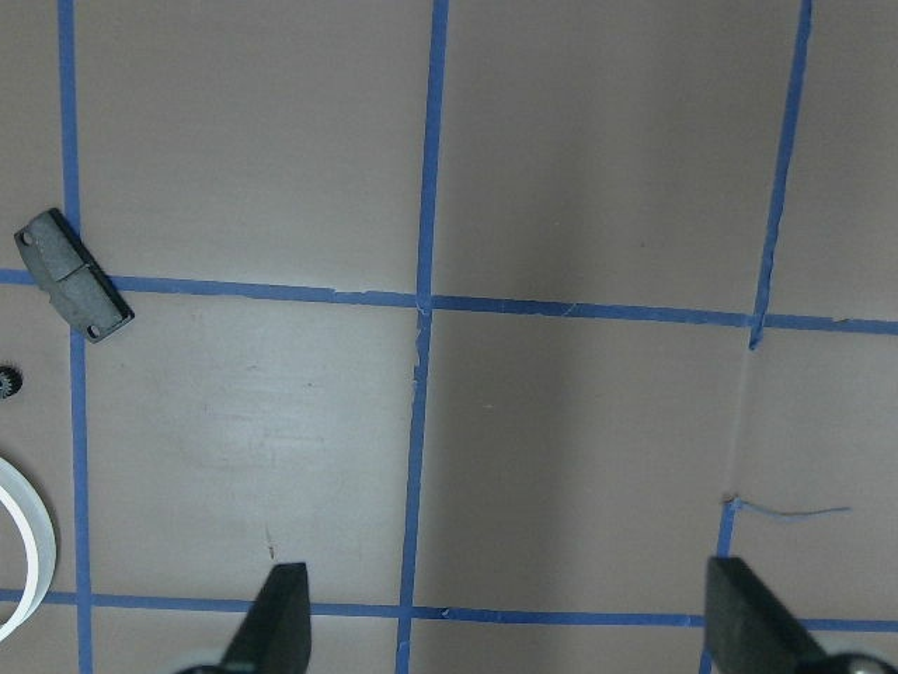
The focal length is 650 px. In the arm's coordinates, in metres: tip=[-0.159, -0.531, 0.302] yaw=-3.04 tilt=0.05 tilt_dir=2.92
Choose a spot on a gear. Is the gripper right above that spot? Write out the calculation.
Gear: at (10, 378)
Going straight down, the gripper lands at: (452, 364)
Error right in the image ≈ -0.307 m
Error up in the image ≈ 0.001 m
Image right, in the arm's axes = (cos(yaw), sin(yaw)) = (cos(-3.04), sin(-3.04)) = (-0.995, -0.101)
Image up, in the arm's axes = (-sin(yaw), cos(yaw)) = (0.101, -0.995)
Move = error right * image right + error up * image up = -0.307 * (-0.995, -0.101) + 0.001 * (0.101, -0.995) = (0.306, 0.030) m
Goal = tip + move = (-0.159, -0.531) + (0.306, 0.030) = (0.147, -0.501) m
Distance to move = sqrt(0.306^2 + 0.030^2) = 0.307 m
Lined up (within 0.02 m)? 0.307 >= 0.02, so no
